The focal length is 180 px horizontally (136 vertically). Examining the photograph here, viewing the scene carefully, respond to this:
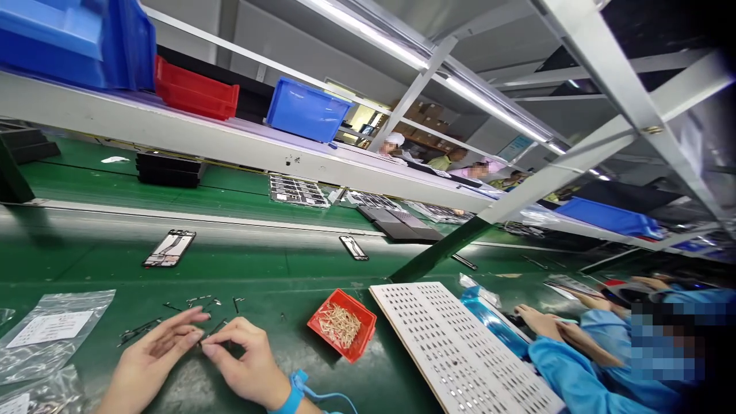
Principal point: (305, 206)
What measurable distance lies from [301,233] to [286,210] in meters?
0.186

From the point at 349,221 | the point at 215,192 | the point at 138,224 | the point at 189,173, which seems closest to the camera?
the point at 138,224

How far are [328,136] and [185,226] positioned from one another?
0.622 metres

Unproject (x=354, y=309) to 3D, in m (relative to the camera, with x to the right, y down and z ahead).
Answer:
(0.135, 0.373, 0.490)

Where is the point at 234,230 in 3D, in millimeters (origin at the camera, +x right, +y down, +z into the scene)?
(-271, 120, 686)

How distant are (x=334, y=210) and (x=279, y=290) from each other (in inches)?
29.79

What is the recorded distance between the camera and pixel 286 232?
761 mm

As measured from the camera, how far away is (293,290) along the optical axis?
19.78 inches

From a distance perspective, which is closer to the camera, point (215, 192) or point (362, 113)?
point (215, 192)

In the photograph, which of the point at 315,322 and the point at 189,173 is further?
the point at 189,173

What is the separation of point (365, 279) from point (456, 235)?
0.348 metres

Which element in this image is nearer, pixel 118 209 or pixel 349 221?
pixel 118 209

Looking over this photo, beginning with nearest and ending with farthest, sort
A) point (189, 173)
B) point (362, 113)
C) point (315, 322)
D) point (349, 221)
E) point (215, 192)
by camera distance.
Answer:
point (315, 322) → point (189, 173) → point (215, 192) → point (349, 221) → point (362, 113)

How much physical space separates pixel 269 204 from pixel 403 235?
815mm

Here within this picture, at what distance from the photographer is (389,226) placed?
43.88 inches

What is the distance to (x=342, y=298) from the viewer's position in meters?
0.491

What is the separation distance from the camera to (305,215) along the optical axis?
3.096 ft

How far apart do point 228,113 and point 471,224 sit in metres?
0.676

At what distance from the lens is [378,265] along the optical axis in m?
0.737

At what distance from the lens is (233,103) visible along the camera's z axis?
288 millimetres

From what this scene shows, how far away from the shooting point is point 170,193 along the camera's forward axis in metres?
0.785

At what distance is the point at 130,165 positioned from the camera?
2.827 feet

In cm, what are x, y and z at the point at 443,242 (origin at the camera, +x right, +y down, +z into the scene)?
(41.1, 14.4, 53.4)
